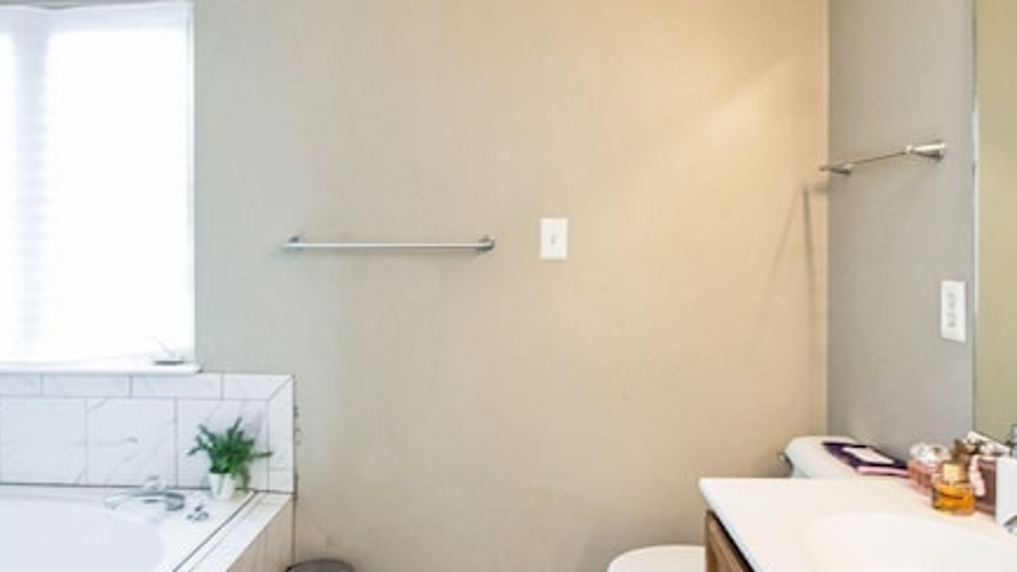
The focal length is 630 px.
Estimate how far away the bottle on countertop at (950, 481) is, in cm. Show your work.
Edge pixels: (958, 439), (961, 514)
Physical span ≈ 14.4 cm
Apparent span = √((961 - 958)² + (514 - 439)²) = 75 px
Depth = focal length × physical span / apparent span = 630 × 14.4 / 75 = 121.0 cm
